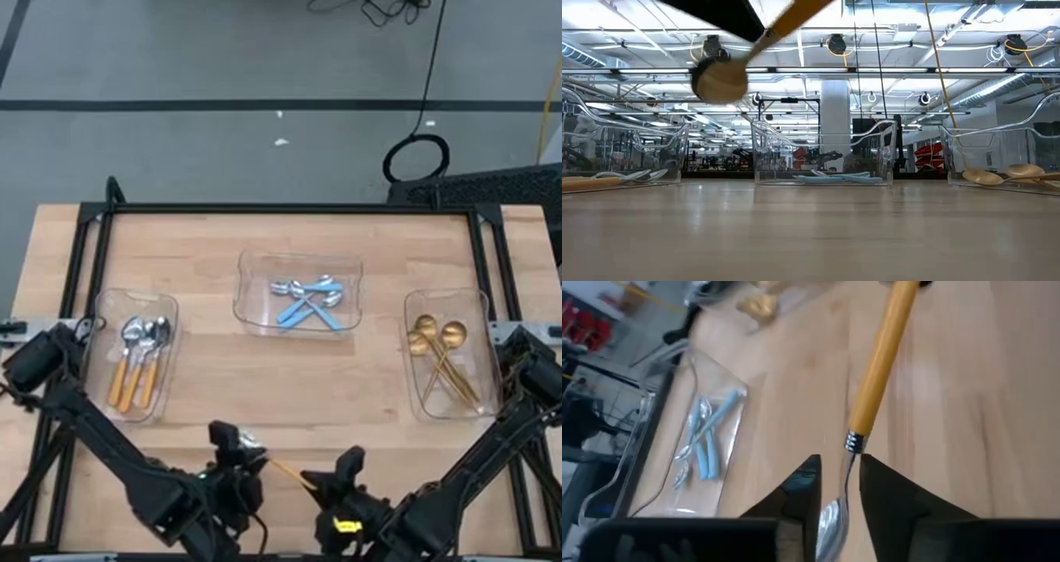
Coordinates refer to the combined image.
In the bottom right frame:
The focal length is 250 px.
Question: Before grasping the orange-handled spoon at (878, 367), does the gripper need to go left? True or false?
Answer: false

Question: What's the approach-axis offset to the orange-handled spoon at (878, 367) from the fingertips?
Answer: ~0.011 m

